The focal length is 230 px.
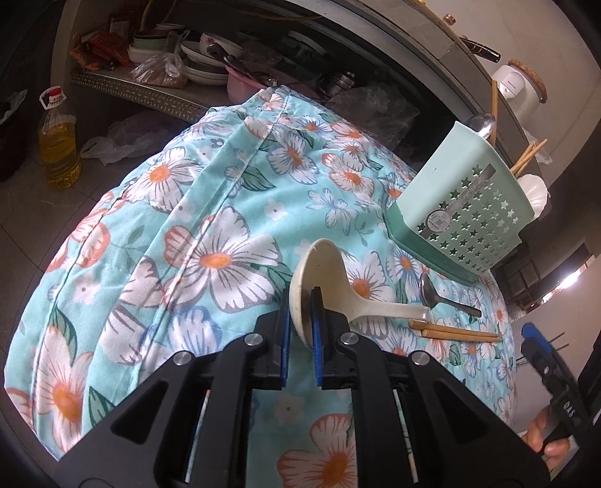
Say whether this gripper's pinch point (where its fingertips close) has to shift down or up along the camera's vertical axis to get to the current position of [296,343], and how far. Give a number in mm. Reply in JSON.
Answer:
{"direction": "down", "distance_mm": 20}

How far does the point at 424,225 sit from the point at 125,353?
0.828 feet

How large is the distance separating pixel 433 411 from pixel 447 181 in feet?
0.641

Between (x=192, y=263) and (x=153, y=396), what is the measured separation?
0.078 meters

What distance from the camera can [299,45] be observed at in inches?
21.42

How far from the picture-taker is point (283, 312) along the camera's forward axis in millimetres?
97

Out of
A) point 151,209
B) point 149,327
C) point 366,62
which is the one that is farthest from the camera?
point 366,62

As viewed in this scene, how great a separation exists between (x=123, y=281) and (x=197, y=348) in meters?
0.051

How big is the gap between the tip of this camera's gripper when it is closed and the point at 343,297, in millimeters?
25

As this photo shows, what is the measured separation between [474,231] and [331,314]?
0.204 meters

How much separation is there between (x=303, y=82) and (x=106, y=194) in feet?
2.391

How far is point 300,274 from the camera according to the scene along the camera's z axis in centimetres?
10.6

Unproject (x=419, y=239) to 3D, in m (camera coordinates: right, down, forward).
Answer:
(0.122, 0.001, 0.219)

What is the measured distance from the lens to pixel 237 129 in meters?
0.168

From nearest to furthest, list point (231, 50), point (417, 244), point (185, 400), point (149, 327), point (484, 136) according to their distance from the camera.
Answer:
1. point (185, 400)
2. point (149, 327)
3. point (484, 136)
4. point (417, 244)
5. point (231, 50)

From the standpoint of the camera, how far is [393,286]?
17.8 centimetres

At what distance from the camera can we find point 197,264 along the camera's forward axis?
0.115 meters

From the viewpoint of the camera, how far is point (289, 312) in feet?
0.323

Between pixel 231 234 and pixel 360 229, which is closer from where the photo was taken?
pixel 231 234

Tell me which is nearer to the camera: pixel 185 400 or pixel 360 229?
pixel 185 400

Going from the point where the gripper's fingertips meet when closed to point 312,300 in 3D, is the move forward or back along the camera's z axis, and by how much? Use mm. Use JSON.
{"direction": "back", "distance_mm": 29}

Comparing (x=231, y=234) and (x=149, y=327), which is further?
(x=231, y=234)

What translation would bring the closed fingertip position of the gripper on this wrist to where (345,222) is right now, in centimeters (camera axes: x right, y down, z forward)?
(3.5, -4.8, 5.0)

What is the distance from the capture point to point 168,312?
9.3 cm

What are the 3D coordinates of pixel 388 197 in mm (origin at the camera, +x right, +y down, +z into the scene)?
(109, -52, 273)

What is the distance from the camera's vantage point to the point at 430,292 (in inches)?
8.11

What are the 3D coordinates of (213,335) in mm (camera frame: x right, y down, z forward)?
(-42, 46, 97)
